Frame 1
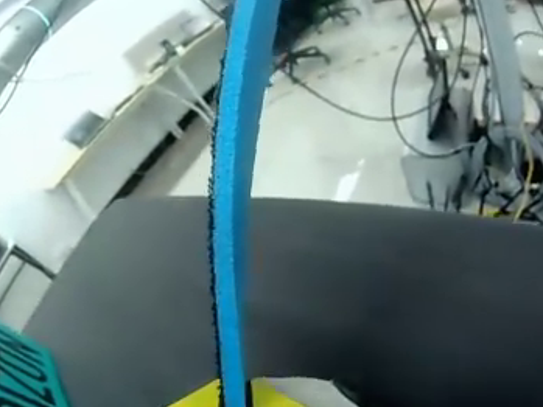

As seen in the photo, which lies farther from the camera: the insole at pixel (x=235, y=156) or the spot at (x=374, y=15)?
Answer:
The spot at (x=374, y=15).
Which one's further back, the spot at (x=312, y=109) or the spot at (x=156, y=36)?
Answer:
The spot at (x=156, y=36).
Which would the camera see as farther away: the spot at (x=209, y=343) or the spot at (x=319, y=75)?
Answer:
The spot at (x=319, y=75).
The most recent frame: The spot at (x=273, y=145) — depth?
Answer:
2.20 m.
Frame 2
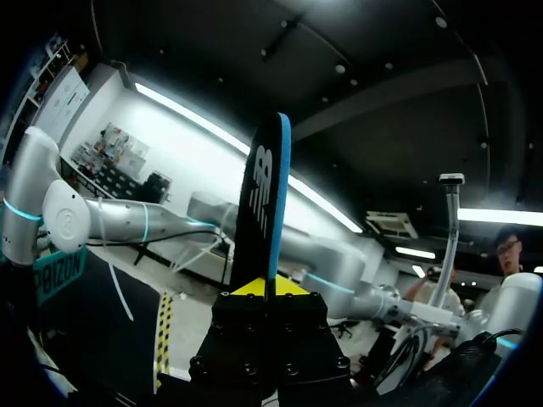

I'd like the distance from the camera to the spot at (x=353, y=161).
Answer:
3.02 m.
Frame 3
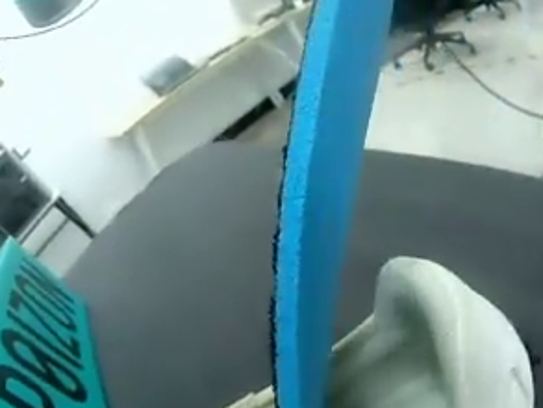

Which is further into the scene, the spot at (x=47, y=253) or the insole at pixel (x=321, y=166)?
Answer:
The spot at (x=47, y=253).
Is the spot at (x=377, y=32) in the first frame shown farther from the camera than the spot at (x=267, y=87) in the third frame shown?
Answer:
Nope.
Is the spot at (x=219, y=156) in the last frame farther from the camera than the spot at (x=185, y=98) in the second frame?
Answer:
Nope.
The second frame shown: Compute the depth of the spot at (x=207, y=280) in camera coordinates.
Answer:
2.94 m.
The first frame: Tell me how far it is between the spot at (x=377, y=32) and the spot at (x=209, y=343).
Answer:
3.34 m.
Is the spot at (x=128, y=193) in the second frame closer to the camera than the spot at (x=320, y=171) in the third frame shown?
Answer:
Nope.
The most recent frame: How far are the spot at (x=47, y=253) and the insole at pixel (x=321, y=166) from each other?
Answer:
3.13 m.
